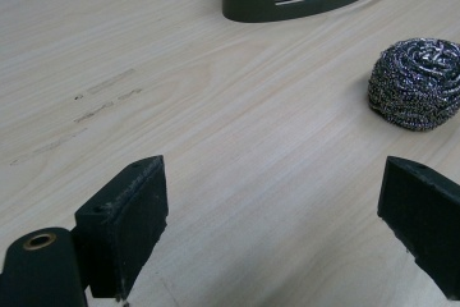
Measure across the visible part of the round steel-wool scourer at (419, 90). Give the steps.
Physical size: about 5.5 cm
Edge pixels: (407, 127), (436, 40)
Apparent size = sqrt((436 - 407)^2 + (127 - 40)^2) = 92 px
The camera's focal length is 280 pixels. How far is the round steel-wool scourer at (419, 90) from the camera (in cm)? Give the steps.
Depth = focal length * physical size / apparent size = 280 * 5.5 / 92 = 16.7 cm
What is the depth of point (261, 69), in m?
0.225
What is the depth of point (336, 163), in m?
0.171
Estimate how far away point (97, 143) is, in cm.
18.5
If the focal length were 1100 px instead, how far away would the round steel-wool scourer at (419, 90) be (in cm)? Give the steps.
Depth = focal length * physical size / apparent size = 1100 * 5.5 / 92 = 65.8 cm
